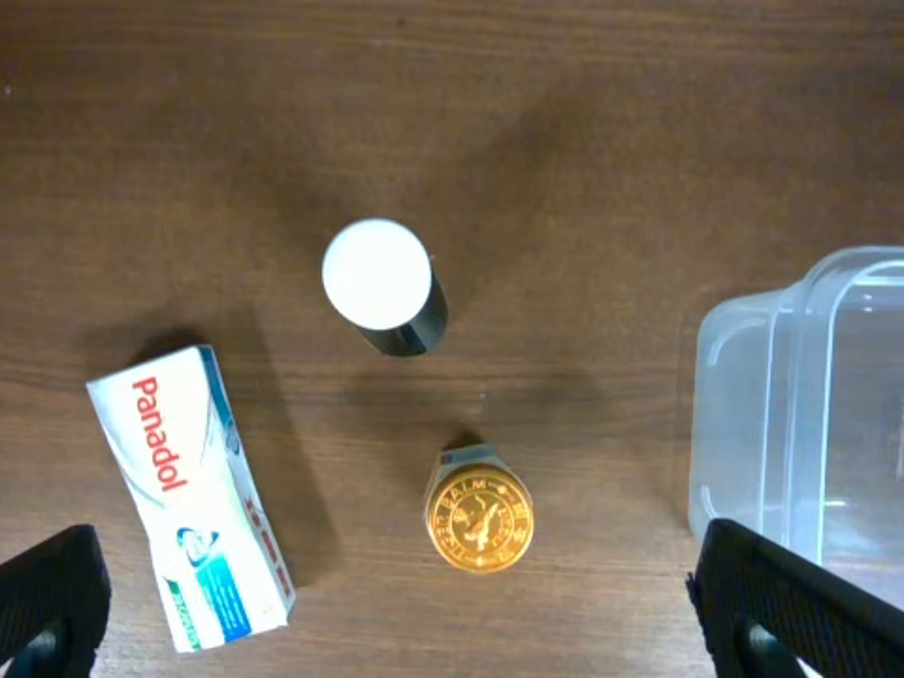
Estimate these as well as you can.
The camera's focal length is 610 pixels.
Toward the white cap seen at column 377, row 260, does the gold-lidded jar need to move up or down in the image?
up

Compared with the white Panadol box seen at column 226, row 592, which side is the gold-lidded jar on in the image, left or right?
right

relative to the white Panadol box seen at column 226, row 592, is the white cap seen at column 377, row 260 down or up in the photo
up

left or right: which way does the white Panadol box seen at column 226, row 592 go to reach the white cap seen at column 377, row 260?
right

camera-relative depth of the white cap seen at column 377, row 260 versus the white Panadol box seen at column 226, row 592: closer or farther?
closer

